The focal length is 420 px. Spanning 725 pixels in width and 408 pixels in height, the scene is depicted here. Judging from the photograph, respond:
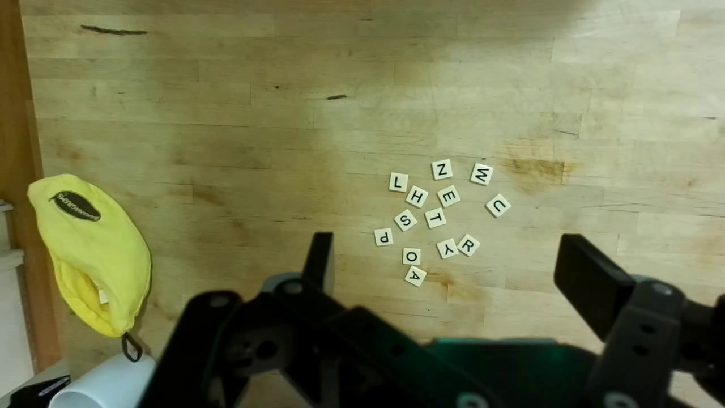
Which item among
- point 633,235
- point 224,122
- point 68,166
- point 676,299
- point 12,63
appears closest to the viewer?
point 676,299

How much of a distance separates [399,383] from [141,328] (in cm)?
57.6

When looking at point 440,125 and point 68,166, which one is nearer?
point 440,125

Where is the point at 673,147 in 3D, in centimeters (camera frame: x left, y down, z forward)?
(-29.0, -5.5, 39.2)

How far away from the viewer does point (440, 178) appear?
0.43 meters

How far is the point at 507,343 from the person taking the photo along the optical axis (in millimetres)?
96

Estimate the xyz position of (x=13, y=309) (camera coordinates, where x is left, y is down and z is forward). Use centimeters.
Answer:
(139.8, 41.3, 165.3)

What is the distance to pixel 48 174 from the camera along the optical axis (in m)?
0.53

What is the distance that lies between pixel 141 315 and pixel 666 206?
24.34 inches

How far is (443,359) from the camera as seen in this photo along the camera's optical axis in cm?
8.2

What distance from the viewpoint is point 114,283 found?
0.48 meters

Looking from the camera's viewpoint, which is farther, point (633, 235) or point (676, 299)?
point (633, 235)

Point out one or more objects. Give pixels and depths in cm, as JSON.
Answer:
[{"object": "white ceramic mug", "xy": [122, 375], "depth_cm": 50.2}, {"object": "pale wooden tabletop", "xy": [226, 142], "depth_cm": 47.3}]

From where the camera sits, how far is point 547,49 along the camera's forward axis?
0.39m

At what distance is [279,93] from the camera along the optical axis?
0.45m

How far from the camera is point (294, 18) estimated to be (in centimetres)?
43.0

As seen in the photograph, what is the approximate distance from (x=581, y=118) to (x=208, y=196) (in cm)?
41.0

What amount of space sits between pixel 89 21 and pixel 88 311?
1.115 ft
